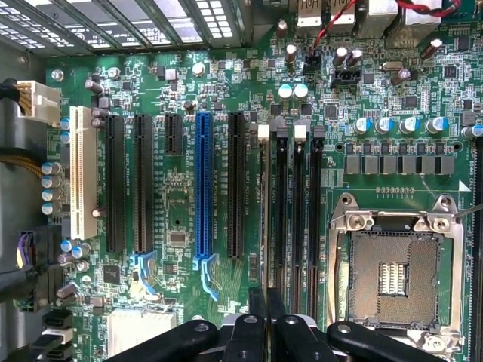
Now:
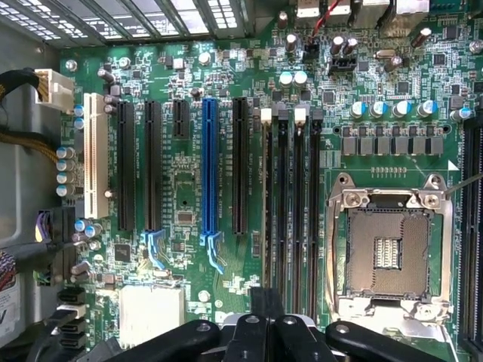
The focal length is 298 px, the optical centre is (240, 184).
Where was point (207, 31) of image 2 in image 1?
[200, 40]
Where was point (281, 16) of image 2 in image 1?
[281, 26]
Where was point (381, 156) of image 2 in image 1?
[387, 175]
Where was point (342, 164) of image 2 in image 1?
[345, 184]
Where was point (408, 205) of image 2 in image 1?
[416, 228]
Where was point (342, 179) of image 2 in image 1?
[345, 200]
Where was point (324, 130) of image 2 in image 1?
[325, 146]
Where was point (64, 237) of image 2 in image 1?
[49, 258]
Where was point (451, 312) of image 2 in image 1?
[462, 344]
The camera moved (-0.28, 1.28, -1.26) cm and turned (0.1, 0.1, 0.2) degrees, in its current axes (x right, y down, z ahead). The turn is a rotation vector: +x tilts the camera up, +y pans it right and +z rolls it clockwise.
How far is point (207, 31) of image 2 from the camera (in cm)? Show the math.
In image 1: (200, 40)
Lens distortion: small
Corrected for the turn = (200, 40) rotated by (-0.1, -0.1, -0.2) degrees = (199, 41)
Parallax in y = 41 - 31 = 10 px
Pixels from centre = 41 - 184 = -143 px
Depth = (focal length * move down - pixels from centre * move ahead) / parallax = (298 * 1.28 - (-143) * (-1.26)) / 10 = (381.44 - 180.18) / 10 = 201.26 / 10 = 20.1 cm
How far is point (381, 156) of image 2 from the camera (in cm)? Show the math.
In image 1: (387, 175)
Lens distortion: small
Corrected for the turn = (387, 175) rotated by (-0.1, -0.1, -0.2) degrees = (386, 175)
Parallax in y = 175 - 156 = 19 px
Pixels from centre = 175 - 184 = -9 px
Depth = (focal length * move down - pixels from centre * move ahead) / parallax = (298 * 1.28 - (-9) * (-1.26)) / 19 = (381.44 - 11.34) / 19 = 370.1 / 19 = 19.5 cm
